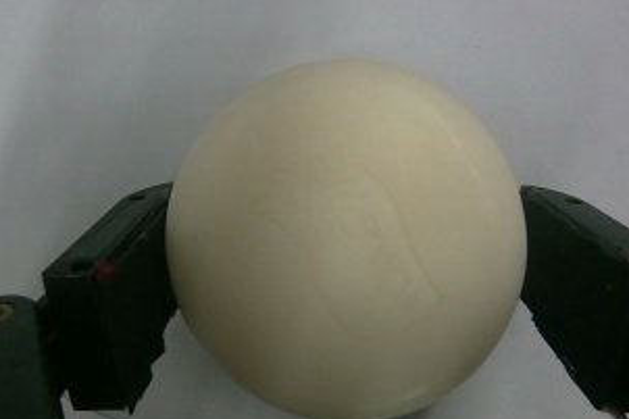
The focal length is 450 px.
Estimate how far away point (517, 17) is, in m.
0.11
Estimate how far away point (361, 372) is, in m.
0.07
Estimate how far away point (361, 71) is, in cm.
7.2
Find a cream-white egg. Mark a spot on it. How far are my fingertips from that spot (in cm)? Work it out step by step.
Where the fingertips would meet: at (344, 228), depth ≈ 11.4 cm
Cream-white egg: at (346, 240), depth ≈ 6.7 cm
Ahead = object depth - fingertip depth = 6.7 - 11.4 = -4.7 cm
Right of the fingertips ≈ -0.4 cm
Down from the fingertips ≈ -0.1 cm
Total distance = √(ahead² + right² + down²) = √((-4.7)² + (-0.4)² + (-0.1)²) = 4.7 cm
